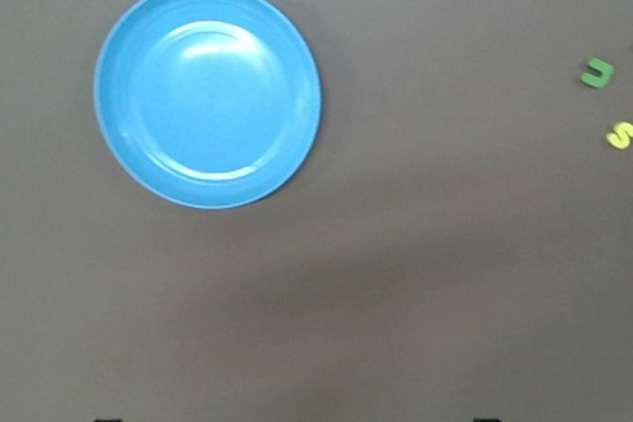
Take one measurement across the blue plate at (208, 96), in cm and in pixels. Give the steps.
Real size ≈ 19.9 cm
Edge pixels: (96, 95), (321, 95)
Size in pixels = 321 - 96 = 225 px
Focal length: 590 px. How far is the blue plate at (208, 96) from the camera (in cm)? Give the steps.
Distance from the camera = focal length · real size / size in pixels = 590 · 19.9 / 225 = 52.2 cm
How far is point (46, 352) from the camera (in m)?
0.604
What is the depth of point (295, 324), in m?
0.601
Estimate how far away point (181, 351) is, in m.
0.606
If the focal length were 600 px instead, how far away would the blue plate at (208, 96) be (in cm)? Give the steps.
Distance from the camera = focal length · real size / size in pixels = 600 · 19.9 / 225 = 53.1 cm
